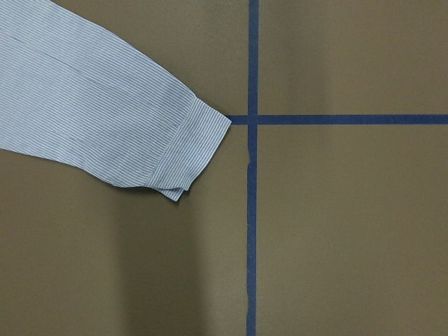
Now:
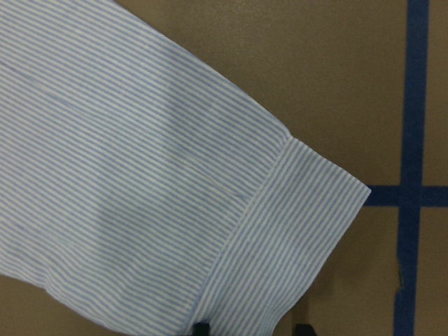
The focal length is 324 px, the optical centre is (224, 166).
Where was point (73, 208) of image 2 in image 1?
[98, 127]
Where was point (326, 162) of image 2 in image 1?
[213, 104]
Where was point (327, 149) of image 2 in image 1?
[214, 98]
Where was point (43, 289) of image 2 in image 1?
[83, 169]
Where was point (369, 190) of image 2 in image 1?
[232, 116]
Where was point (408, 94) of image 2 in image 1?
[250, 73]
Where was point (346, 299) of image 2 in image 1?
[225, 168]
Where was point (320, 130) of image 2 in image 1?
[211, 90]
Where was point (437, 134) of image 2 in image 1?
[263, 91]
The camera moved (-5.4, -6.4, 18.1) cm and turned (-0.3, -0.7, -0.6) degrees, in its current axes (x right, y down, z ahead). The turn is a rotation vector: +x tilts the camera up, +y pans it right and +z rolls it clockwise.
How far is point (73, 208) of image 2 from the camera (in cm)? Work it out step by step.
In image 1: (98, 127)
Lens distortion: small
Without the rotation = (98, 127) rotated by (0.3, 0.7, 0.6) degrees = (103, 124)
Shift in y = 124 − 208 = -84 px
Pixels from centre = 124 − 166 = -42 px
Depth = (focal length × move down − pixels from centre × move ahead) ÷ shift = (324 × (-6.4) − (-42) × 18.1) ÷ (-84) = (-2073.6 − (-760.2)) ÷ (-84) = -1313.4 ÷ (-84) = 15.6 cm
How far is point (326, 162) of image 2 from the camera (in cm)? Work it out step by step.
In image 1: (213, 104)
Lens distortion: small
Without the rotation = (213, 104) rotated by (0.3, 0.7, 0.6) degrees = (218, 102)
Shift in x = 218 − 326 = -108 px
Pixels from centre = 218 − 224 = -6 px
Depth = (focal length × move right − pixels from centre × move ahead) ÷ shift = (324 × (-5.4) − (-6) × 18.1) ÷ (-108) = (-1749.6 − (-108.6)) ÷ (-108) = -1641 ÷ (-108) = 15.2 cm
